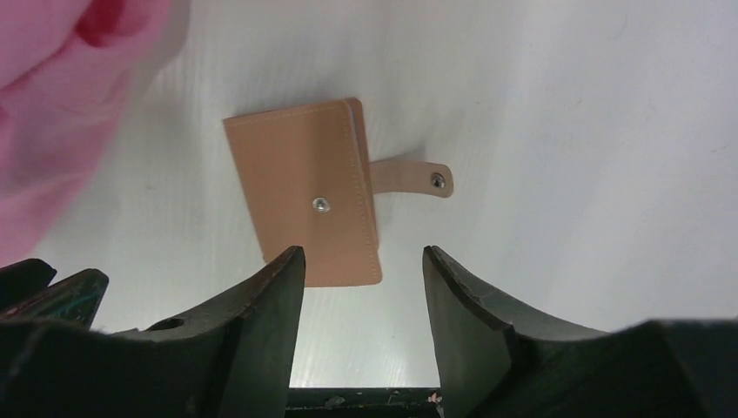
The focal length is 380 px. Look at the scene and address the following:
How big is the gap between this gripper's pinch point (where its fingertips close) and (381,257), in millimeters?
121

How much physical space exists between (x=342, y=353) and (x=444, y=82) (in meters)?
0.210

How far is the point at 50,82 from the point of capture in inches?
6.33

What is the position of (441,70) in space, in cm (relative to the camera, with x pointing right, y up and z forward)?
(4.6, 8.6, 23.1)

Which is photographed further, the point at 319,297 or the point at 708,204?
the point at 708,204

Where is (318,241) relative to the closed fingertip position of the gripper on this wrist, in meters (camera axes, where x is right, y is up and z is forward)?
(-0.026, -0.001, 0.061)

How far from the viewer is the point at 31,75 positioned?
16.1 cm

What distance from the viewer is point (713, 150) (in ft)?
0.977

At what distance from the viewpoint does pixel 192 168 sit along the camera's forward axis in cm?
22.1

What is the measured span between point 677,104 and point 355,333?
0.965 feet

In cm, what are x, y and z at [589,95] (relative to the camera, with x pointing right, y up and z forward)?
(15.4, 7.9, 25.8)

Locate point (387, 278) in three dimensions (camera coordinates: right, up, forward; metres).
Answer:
(0.015, -0.050, 0.276)

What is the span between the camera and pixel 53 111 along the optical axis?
0.166 metres

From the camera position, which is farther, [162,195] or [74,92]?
[162,195]

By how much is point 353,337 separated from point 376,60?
0.198 meters

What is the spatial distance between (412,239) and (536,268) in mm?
112

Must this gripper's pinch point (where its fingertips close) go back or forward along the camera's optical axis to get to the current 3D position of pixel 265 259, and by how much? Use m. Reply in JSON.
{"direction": "forward", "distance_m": 0.083}

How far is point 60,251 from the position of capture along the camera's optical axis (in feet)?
0.725

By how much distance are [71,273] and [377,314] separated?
0.658 feet

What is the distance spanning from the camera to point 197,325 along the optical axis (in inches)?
2.86

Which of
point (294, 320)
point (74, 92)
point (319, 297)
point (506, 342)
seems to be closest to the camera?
point (506, 342)

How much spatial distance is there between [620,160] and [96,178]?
35.4 cm

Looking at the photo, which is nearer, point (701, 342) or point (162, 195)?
point (701, 342)

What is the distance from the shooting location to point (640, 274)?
1.084 feet

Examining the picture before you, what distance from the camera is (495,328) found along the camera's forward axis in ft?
0.226

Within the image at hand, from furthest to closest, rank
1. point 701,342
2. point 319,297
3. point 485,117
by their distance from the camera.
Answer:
point 319,297, point 485,117, point 701,342

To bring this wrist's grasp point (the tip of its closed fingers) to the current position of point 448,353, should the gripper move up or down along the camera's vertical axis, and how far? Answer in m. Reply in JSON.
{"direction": "down", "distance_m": 0.023}
